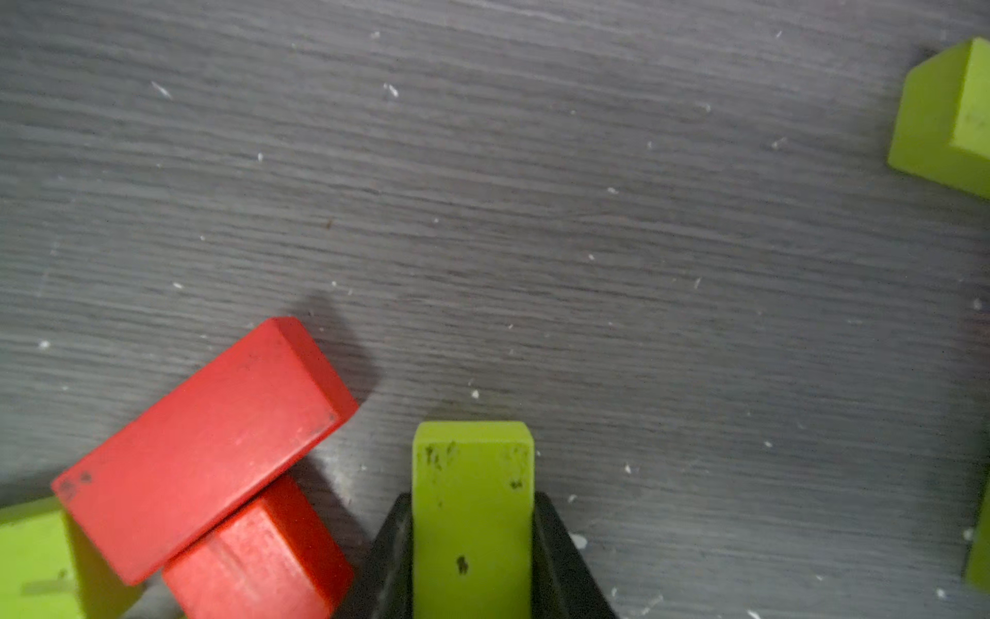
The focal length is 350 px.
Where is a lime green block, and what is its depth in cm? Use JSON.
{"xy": [472, 458], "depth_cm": 8.1}
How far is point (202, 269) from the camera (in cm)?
9.3
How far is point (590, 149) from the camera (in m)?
0.098
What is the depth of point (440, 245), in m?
0.096
